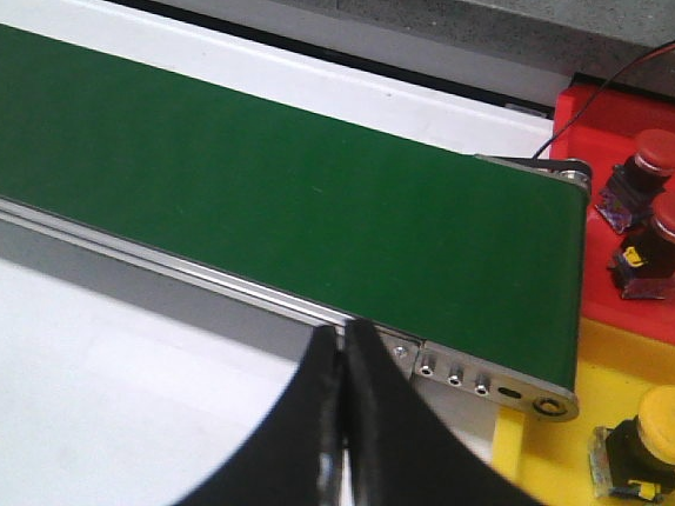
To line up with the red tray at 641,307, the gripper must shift right.
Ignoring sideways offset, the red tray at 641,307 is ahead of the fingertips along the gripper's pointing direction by 26 centimetres.
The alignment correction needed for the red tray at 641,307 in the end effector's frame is 20 centimetres right and 13 centimetres down.
